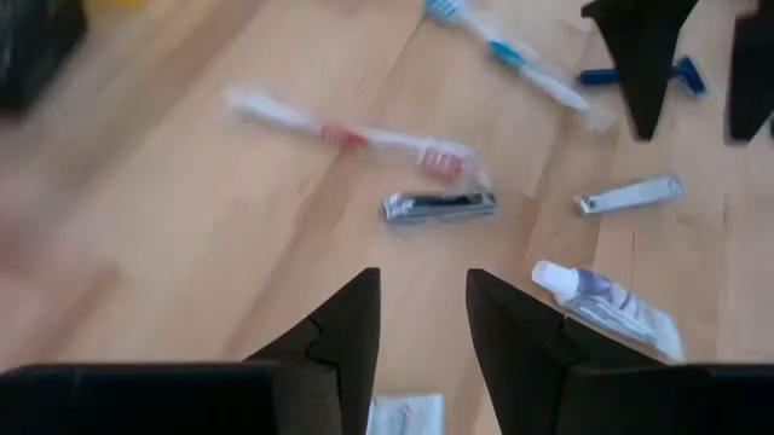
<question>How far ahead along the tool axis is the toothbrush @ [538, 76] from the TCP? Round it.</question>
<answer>9 in.</answer>
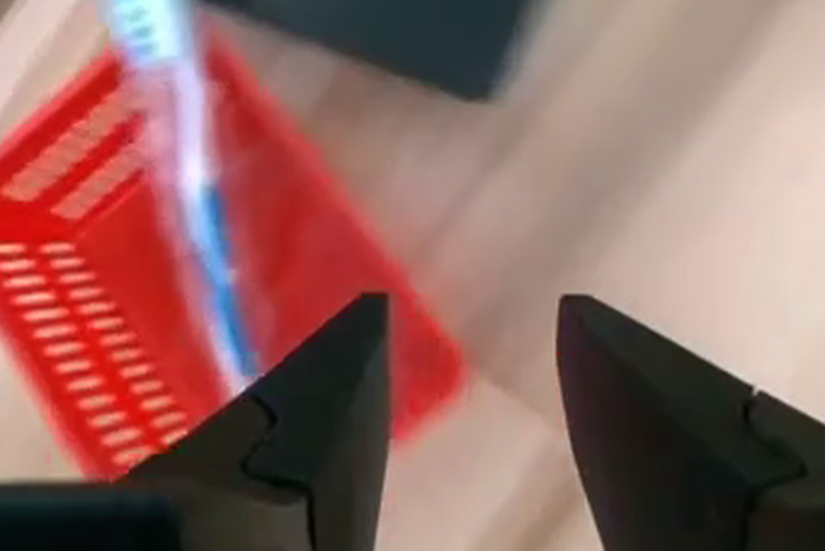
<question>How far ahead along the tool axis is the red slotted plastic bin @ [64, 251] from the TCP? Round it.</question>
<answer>7 in.</answer>
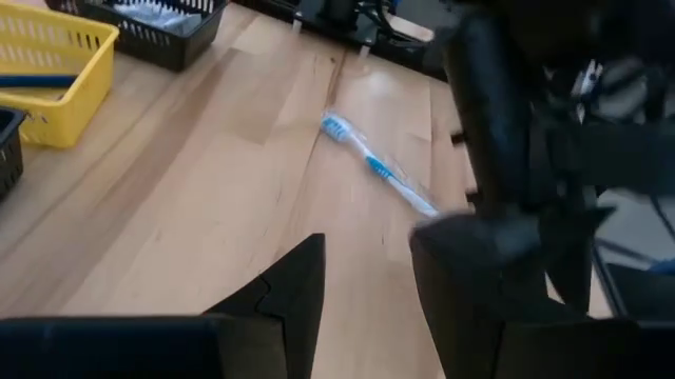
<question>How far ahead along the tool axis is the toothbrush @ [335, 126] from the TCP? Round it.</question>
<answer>11 in.</answer>
